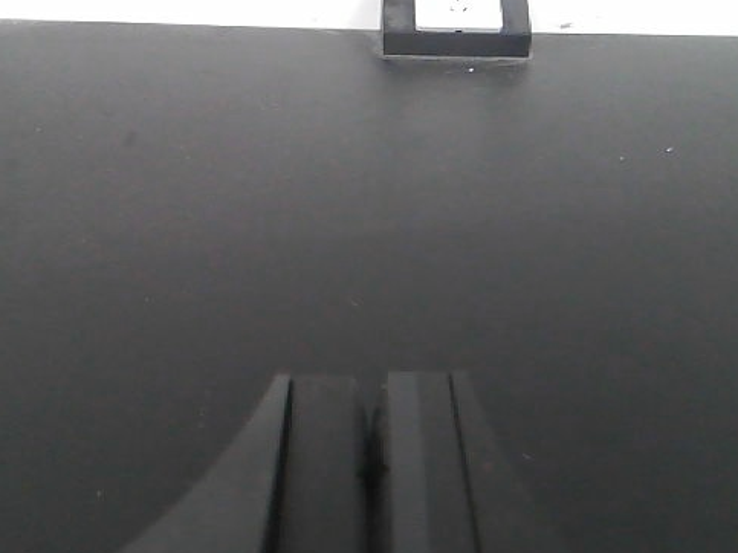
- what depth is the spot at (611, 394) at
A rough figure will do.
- 0.35 metres
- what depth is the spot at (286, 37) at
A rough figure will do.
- 0.77 metres
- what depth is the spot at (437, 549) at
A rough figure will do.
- 0.08 metres
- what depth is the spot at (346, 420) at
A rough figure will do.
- 0.10 metres
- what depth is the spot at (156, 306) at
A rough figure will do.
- 0.39 metres
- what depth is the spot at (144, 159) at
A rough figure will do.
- 0.53 metres
